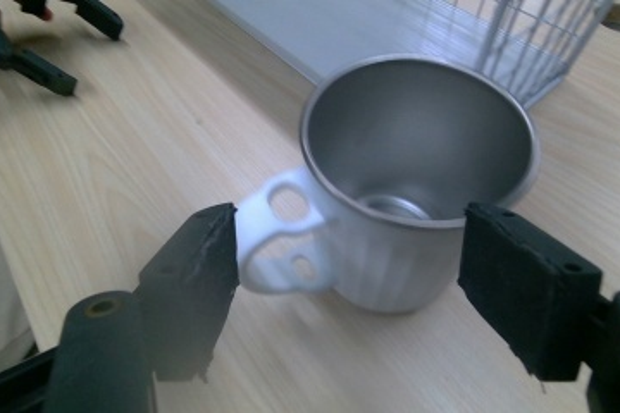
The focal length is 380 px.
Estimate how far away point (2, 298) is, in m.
0.313
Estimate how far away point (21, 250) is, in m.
0.231
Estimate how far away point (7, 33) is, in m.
0.365
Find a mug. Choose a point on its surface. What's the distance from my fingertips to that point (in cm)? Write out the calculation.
Where the fingertips would meet: pixel (345, 228), depth: about 11.2 cm
Mug: pixel (419, 141), depth: about 19.6 cm
Ahead = object depth - fingertip depth = 19.6 - 11.2 = 8.4 cm
Right of the fingertips: about 4.5 cm
Down from the fingertips: about -4.0 cm
Total distance = sqrt(ahead^2 + right^2 + down^2) = sqrt(8.4^2 + 4.5^2 + (-4.0)^2) = 10.3 cm
